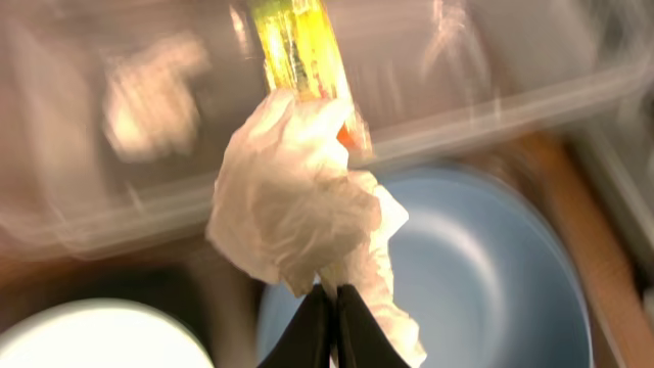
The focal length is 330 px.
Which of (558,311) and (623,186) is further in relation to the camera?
(623,186)

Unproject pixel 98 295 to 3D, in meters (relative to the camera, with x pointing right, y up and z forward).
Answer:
(-0.140, -0.068, 0.199)

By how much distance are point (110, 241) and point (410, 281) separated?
7.87 inches

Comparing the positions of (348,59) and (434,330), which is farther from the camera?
(348,59)

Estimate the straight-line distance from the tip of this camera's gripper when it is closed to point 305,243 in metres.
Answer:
0.02

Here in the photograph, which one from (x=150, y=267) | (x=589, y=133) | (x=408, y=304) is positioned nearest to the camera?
(x=150, y=267)

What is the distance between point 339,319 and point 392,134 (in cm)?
19.8

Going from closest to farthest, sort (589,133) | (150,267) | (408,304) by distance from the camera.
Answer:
(150,267) < (408,304) < (589,133)

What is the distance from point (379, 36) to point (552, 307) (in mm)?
240

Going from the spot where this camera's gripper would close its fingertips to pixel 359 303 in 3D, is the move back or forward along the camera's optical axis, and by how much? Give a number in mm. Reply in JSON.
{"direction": "back", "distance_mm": 18}

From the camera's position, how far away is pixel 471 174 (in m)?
0.27

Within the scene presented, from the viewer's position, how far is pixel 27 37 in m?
0.22

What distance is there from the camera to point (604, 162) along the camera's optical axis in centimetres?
25.8

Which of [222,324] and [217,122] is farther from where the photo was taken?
[217,122]

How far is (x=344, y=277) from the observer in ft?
0.34

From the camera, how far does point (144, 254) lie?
0.685 feet

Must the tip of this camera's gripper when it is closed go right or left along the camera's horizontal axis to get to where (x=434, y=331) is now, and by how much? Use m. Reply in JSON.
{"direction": "right", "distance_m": 0.076}

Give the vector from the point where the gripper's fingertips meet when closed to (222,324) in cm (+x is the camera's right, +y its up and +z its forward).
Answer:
(-6.7, -5.5, 11.4)

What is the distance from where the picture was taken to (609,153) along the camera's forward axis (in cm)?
25.0

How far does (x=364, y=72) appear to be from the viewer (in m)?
0.26

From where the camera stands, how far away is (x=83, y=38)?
227mm

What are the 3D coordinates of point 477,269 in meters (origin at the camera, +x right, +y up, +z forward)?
(0.110, -0.063, 0.245)

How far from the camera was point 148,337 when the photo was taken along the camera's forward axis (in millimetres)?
190

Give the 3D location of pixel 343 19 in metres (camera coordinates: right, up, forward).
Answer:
(0.012, 0.134, 0.269)

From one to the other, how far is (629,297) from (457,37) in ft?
0.87

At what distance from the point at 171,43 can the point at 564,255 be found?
0.35 m

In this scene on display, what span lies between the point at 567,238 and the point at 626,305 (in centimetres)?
7.5
